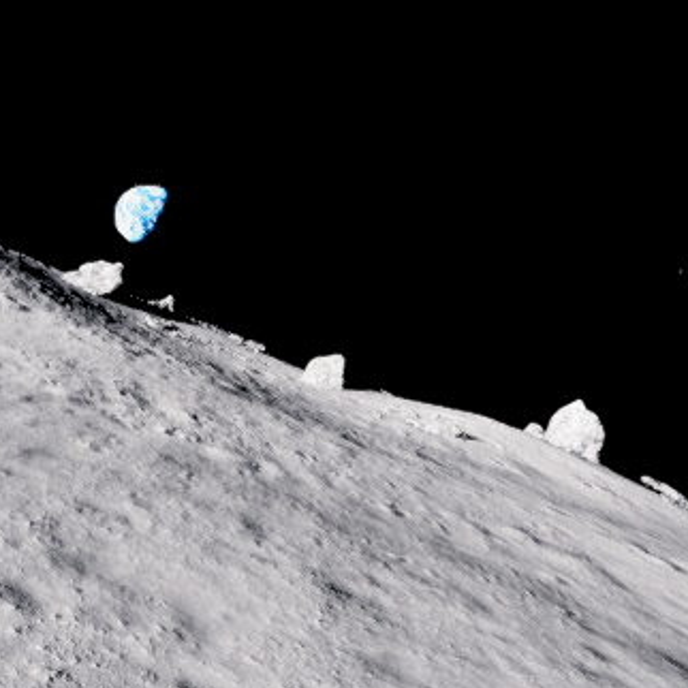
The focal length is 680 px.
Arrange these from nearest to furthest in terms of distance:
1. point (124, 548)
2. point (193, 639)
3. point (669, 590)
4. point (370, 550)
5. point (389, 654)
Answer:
point (193, 639) → point (389, 654) → point (124, 548) → point (370, 550) → point (669, 590)

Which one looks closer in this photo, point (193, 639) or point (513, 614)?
point (193, 639)

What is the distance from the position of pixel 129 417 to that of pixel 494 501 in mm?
12115

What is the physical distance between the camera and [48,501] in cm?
1013

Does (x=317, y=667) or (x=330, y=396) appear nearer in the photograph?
(x=317, y=667)

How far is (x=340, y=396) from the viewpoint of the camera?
135 feet

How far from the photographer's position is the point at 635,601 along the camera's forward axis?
15.0 meters

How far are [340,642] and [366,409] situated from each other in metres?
29.0

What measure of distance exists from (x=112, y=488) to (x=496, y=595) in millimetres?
7325

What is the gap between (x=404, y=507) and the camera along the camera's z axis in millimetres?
17094

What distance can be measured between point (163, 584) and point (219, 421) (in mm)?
11692

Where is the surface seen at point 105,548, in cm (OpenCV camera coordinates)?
(-325, 283, 912)

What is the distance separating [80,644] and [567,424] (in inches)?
1414

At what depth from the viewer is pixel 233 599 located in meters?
8.76

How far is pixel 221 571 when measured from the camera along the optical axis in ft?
31.4

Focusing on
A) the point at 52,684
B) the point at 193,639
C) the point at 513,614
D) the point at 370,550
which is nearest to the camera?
the point at 52,684

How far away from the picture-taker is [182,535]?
10500 millimetres

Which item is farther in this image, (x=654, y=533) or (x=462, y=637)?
(x=654, y=533)

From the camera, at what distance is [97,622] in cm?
709

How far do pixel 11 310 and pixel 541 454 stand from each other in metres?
25.3

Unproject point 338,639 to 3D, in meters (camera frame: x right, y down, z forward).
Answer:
(-0.07, 3.92, 8.50)

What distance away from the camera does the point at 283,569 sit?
10.4 m

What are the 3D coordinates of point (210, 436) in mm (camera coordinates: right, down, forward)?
(-3478, 2546, 17899)
